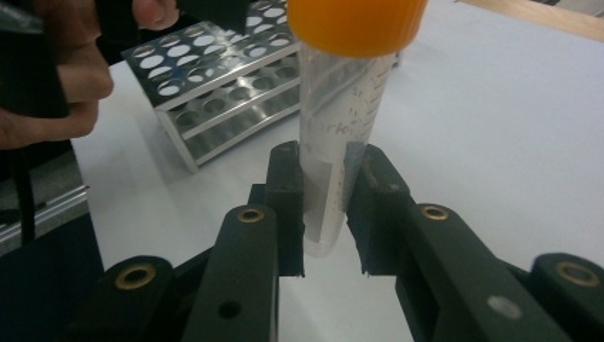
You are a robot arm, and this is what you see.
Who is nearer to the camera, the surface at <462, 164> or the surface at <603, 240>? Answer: The surface at <603, 240>
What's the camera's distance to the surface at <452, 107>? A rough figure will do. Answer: 11 in
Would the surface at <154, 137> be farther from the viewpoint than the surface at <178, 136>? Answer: Yes
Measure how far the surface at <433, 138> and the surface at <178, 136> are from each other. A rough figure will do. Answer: 8 in
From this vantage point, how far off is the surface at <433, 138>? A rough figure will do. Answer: 10 in
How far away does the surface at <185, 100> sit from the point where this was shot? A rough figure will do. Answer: 9 in
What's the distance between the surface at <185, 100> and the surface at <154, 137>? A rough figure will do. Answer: 4 in
